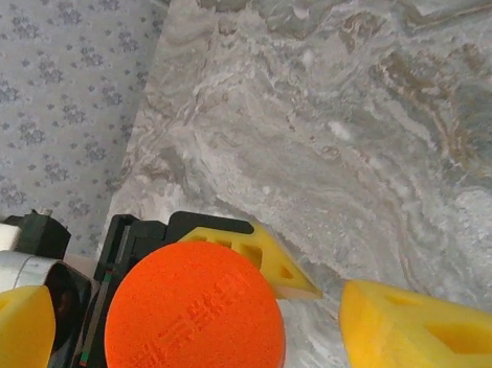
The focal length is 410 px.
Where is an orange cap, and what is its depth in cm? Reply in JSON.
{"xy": [194, 329], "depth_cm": 10.7}
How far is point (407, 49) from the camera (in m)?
0.41
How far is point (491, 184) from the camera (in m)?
0.33
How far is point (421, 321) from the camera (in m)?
0.07
